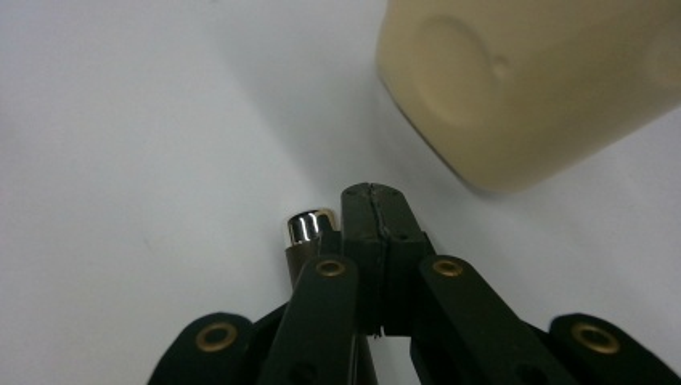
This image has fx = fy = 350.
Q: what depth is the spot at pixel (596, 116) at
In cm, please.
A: 7.4
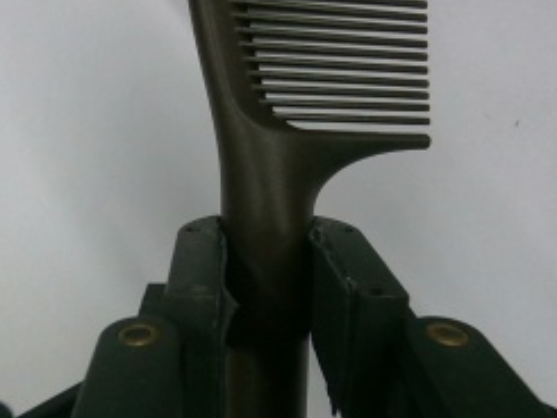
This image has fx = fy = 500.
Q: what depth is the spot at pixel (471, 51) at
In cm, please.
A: 21.5
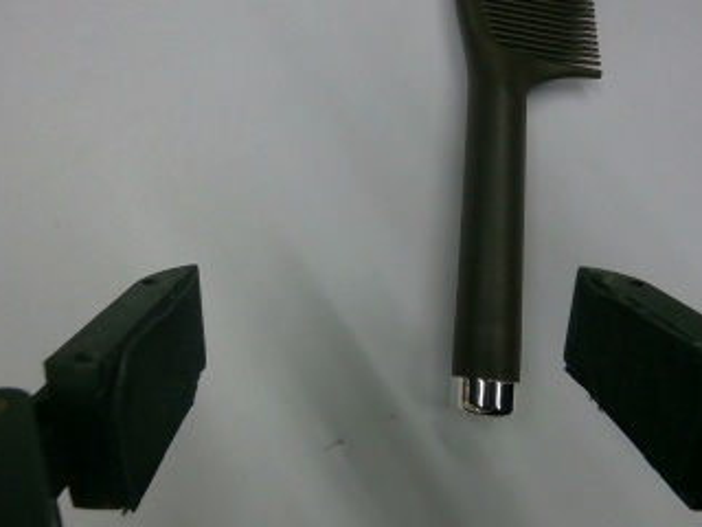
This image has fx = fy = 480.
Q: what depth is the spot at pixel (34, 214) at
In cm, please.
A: 15.4
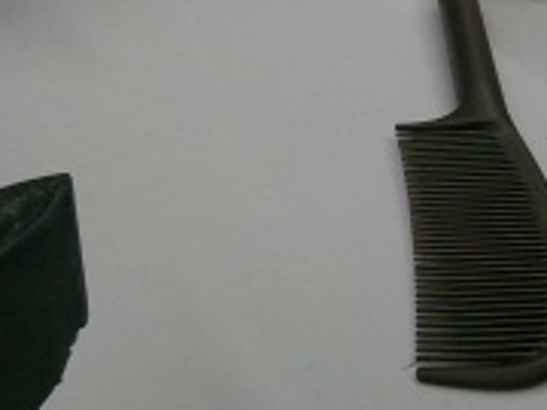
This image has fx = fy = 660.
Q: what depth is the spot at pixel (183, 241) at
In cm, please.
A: 22.2
